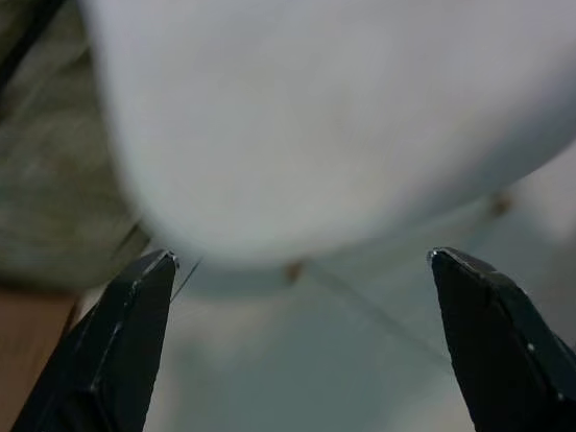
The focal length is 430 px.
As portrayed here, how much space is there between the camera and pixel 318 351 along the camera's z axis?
75.7 centimetres

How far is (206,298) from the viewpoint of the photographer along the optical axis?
857mm

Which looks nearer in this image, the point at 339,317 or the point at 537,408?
the point at 537,408

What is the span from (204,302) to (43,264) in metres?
0.307

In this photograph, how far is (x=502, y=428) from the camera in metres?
0.079

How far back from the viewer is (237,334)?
0.808m

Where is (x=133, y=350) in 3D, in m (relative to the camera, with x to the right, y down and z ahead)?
(-0.030, 0.026, 0.080)

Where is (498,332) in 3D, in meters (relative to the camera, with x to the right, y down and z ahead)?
(0.040, 0.022, 0.081)

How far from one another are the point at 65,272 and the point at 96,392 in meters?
0.801

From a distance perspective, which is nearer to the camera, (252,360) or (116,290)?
(116,290)

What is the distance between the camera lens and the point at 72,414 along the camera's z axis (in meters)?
0.065

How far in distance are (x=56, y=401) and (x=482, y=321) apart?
0.078m

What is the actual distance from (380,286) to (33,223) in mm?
624

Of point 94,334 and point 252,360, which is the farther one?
point 252,360

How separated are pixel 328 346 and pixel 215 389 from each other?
0.230 meters

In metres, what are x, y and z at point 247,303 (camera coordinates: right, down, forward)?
(-0.079, 0.169, 0.822)

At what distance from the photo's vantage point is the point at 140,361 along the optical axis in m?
0.084

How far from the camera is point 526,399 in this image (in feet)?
0.236

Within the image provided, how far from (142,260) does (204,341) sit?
30.51 inches

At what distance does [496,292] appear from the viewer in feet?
0.276

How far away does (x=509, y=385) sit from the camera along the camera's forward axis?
0.077 metres
